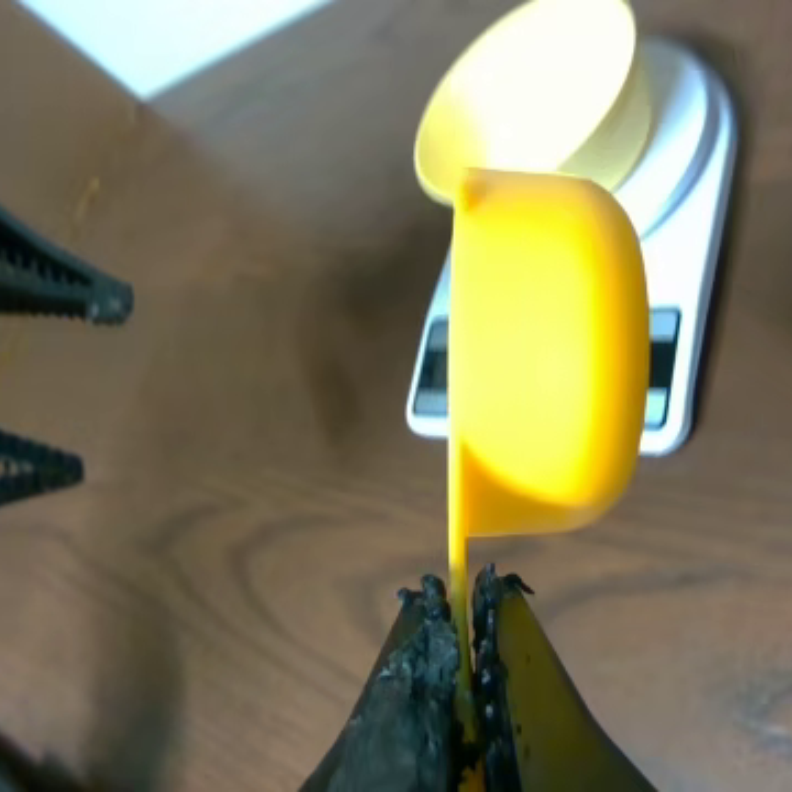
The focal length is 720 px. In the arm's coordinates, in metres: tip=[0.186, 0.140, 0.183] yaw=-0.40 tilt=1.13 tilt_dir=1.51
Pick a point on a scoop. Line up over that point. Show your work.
Scoop: pixel (546, 350)
Where the gripper would land: (790, 784)
Offset right in the image ~ 0.023 m, after correcting for the viewing angle (in raw pixels, the point is left of the landing spot)
Offset up in the image ~ 0.036 m
Image right, in the arm's axes = (cos(yaw), sin(yaw)) = (cos(-0.40), sin(-0.40)) = (0.921, -0.389)
Image up, in the arm's axes = (-sin(yaw), cos(yaw)) = (0.389, 0.921)
Move = offset right * image right + offset up * image up = 0.023 * (0.921, -0.389) + 0.036 * (0.389, 0.921) = (0.035, 0.024) m
New position = tip + move = (0.186, 0.140) + (0.035, 0.024) = (0.221, 0.164) m
Distance to move = sqrt(0.035**2 + 0.024**2) = 0.042 m
Lined up before moving (within 0.02 m)? 0.042 >= 0.02, so no
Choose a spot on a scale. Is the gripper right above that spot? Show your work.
Scale: pixel (674, 194)
Where the gripper would land: (790, 784)
Offset right in the image ~ 0.017 m, after correcting for the viewing angle (in raw pixels, the point is left of the landing spot)
Offset up in the image ~ 0.225 m
Image right, in the arm's axes = (cos(yaw), sin(yaw)) = (cos(-0.40), sin(-0.40)) = (0.921, -0.389)
Image up, in the arm's axes = (-sin(yaw), cos(yaw)) = (0.389, 0.921)
Move = offset right * image right + offset up * image up = 0.017 * (0.921, -0.389) + 0.225 * (0.389, 0.921) = (0.103, 0.201) m
New position = tip + move = (0.186, 0.140) + (0.103, 0.201) = (0.289, 0.341) m
Distance to move = sqrt(0.103**2 + 0.201**2) = 0.226 m
Lined up (within 0.02 m)? 0.226 >= 0.02, so no
